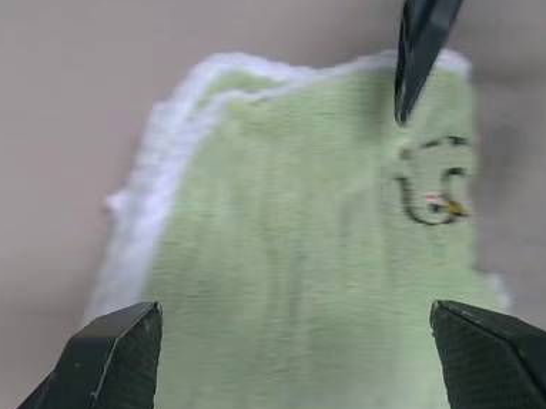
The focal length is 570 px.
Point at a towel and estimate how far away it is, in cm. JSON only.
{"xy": [295, 227], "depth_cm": 20.1}
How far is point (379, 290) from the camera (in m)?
0.187
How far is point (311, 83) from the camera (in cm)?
23.2
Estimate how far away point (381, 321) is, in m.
0.180
